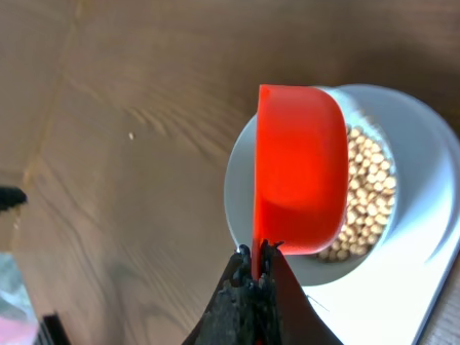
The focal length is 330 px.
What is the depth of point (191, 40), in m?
0.45
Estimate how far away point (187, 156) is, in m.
0.41
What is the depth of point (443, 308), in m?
0.21
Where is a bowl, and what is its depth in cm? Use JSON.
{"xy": [315, 272], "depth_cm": 20.6}
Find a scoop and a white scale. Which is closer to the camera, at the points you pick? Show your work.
Scoop: pixel (302, 153), depth ≈ 11.0 cm
White scale: pixel (372, 295), depth ≈ 21.9 cm
Depths: 11.0 < 21.9
Closer to the camera: scoop
